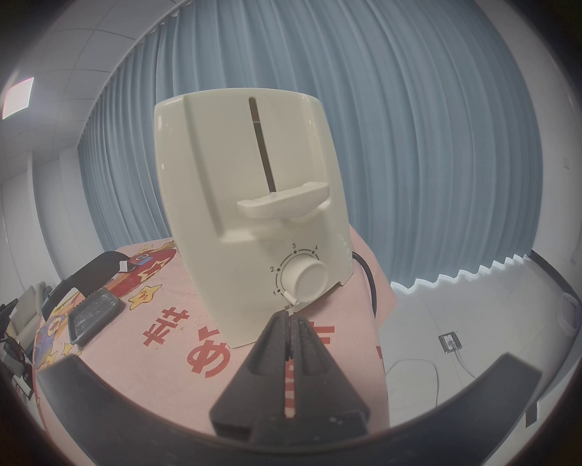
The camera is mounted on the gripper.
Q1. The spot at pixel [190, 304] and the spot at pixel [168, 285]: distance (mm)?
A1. Somewhere around 84 mm.

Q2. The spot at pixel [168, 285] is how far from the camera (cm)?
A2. Roughly 19.0 cm.

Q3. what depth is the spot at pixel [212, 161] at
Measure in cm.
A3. Depth: 6.6 cm.

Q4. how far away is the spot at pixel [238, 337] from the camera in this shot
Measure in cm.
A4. Estimated at 9.1 cm.

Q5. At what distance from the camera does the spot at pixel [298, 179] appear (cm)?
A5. The spot at pixel [298, 179] sits about 9.1 cm away.

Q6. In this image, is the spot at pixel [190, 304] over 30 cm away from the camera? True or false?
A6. False

